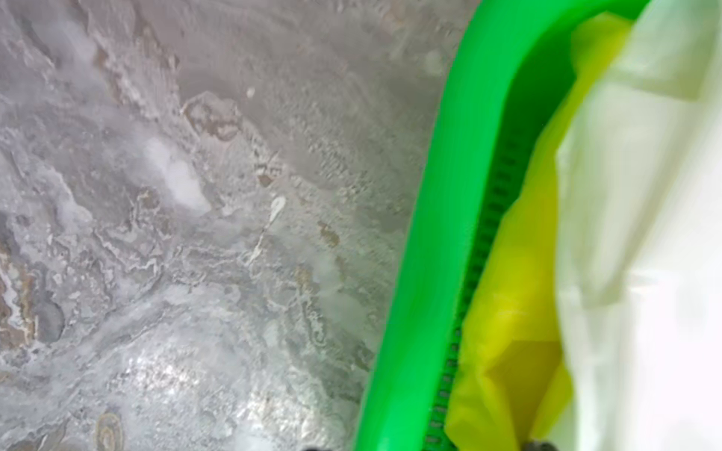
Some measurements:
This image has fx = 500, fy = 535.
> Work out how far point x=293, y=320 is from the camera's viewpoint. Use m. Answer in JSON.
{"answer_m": 0.219}
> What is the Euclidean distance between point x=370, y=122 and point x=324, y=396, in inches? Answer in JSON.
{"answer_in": 4.4}
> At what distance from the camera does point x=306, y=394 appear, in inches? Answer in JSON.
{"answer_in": 8.9}
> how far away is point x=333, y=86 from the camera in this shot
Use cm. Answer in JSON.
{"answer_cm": 20.4}
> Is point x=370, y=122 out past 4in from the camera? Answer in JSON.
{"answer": true}
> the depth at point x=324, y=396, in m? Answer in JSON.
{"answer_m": 0.225}
